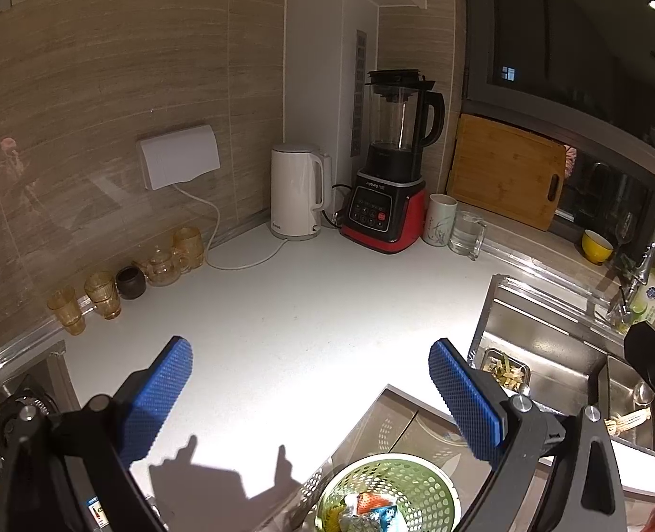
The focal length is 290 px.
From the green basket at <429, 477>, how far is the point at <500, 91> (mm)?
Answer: 1033 mm
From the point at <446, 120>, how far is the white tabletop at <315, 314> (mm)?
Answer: 653 mm
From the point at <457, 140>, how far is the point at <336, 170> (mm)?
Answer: 434 mm
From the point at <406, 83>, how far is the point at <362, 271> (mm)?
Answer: 474 mm
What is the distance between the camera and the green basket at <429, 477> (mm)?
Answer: 444 mm
